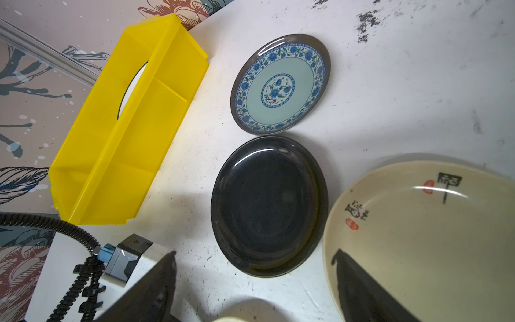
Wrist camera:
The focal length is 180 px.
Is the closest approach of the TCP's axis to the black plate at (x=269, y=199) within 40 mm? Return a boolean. false
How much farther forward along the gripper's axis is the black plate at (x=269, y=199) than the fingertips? 118 mm
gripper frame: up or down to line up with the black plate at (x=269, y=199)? down
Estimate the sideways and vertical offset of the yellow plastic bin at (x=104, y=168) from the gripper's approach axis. 240 mm left / 51 mm down
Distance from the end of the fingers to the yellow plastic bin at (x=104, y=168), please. 306 mm
